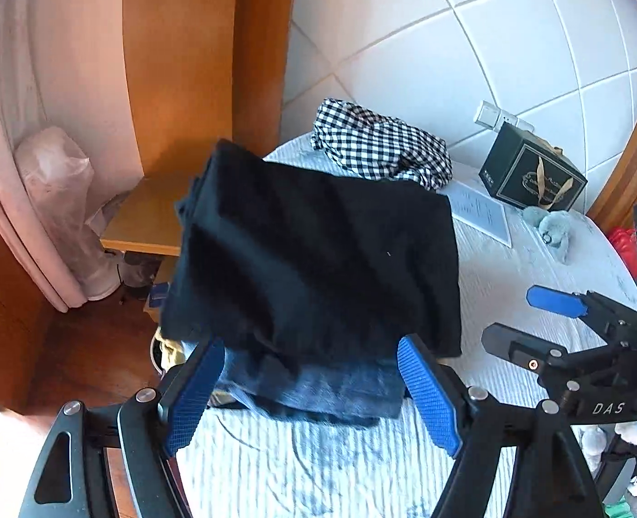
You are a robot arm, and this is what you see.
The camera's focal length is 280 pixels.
Query: What depth does the camera see the grey plush toy near (549, 226) at in mm?
Result: 499 mm.
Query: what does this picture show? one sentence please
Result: a gripper with blue pads reaches toward a stack of folded dark clothes on a pale ribbed cover, with a checked cloth and a dark box behind it.
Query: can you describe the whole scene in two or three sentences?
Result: a pile of folded clothes, black on top and blue denim underneath, sits on a pale ribbed cover with gripper jaws in the foreground. behind it are a crumpled checked cloth, a dark box with a ribbon and a fuzzy grey-blue item, in front of a white padded panel. on the left there's a wooden shelf, a pinkish curtain and a reddish-brown floor.
Query: The point at (349, 395) — depth in mm?
Result: 186 mm.
Query: Is the wooden shelf near (147, 214) further away from the camera than the folded black garment near (312, 254)? True or false?
Result: True.
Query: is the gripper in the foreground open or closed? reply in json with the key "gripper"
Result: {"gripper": "open"}
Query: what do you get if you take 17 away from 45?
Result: it's 28
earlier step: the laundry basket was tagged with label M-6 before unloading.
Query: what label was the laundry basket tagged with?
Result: the laundry basket was tagged with label M-6.
